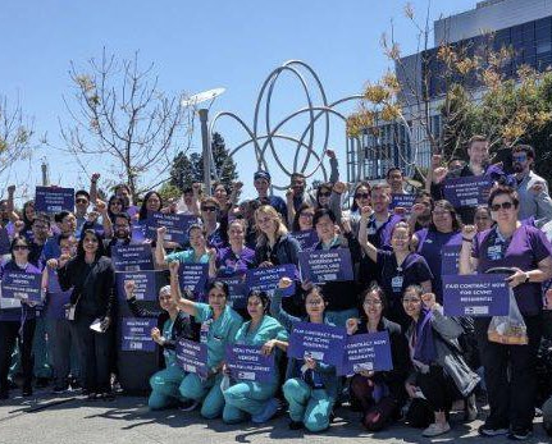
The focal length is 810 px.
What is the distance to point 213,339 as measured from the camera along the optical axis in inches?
336

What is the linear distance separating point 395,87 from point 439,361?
14.5m

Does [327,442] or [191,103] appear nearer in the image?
[327,442]

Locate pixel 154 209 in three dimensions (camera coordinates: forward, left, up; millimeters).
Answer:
(11165, 1657, 169)

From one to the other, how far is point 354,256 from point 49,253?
428 cm

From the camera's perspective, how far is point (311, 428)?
748 cm

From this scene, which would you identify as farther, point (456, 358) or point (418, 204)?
point (418, 204)

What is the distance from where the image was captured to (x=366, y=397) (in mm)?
7728

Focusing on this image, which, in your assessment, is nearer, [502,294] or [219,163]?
[502,294]

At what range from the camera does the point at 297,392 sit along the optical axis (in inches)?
301

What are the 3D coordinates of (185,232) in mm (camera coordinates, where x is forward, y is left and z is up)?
(10261, 1142, -133)

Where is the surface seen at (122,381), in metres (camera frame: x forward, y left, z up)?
(9.96, 1.89, -1.97)

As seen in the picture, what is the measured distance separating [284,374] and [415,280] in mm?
1688

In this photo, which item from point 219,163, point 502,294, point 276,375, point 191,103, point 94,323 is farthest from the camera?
point 219,163

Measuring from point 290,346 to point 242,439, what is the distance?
1.04m

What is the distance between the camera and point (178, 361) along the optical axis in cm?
889

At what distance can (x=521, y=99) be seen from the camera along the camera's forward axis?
2803 cm

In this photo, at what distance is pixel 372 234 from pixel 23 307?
449cm

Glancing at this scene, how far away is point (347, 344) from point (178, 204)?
19.3ft

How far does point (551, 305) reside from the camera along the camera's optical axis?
6933 millimetres

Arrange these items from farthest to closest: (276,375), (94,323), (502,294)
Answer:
(94,323) > (276,375) > (502,294)

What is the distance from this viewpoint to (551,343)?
7.42 m

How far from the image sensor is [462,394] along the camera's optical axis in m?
7.31
